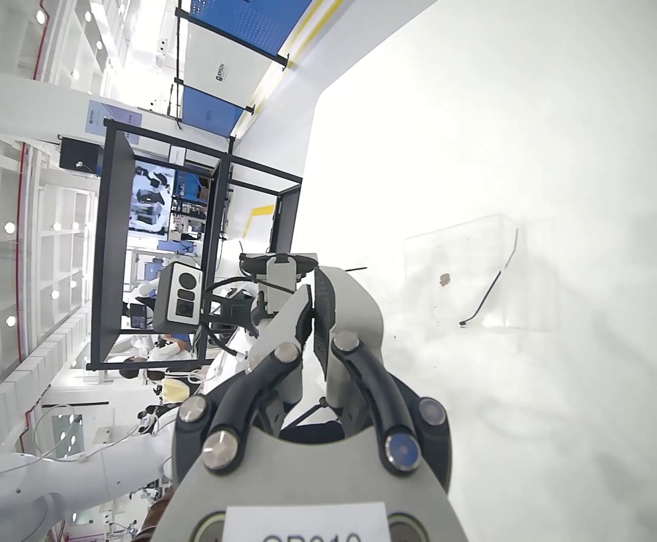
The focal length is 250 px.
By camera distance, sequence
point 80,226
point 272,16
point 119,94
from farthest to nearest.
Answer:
point 80,226, point 119,94, point 272,16

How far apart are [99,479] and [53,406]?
5.311 m

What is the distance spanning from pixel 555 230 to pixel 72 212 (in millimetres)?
5897

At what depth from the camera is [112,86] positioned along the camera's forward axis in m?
3.740

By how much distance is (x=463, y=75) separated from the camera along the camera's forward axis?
0.863 ft

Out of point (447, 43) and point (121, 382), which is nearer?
point (447, 43)

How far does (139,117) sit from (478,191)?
3760 millimetres

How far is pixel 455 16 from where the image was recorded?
27.6cm

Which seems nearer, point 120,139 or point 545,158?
point 545,158

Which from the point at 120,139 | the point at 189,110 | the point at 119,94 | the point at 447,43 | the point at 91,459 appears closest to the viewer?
the point at 447,43

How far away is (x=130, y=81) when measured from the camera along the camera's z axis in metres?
3.788

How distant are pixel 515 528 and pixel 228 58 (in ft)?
11.163

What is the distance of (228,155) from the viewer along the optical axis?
807 millimetres

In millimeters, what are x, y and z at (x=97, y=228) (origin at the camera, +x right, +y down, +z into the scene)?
(-675, -123, 723)

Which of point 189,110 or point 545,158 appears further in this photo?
point 189,110

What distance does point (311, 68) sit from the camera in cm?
200.7

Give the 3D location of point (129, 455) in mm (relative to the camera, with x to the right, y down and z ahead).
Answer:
(-340, 332, 419)

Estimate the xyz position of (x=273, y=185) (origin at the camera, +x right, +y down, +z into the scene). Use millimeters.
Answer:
(-450, -776, 2337)

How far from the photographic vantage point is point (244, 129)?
11.200 feet

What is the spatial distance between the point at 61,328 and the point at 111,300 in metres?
5.049

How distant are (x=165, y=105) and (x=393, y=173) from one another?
16.677 ft

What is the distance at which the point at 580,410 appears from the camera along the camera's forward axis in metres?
0.160

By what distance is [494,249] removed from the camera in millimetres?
224
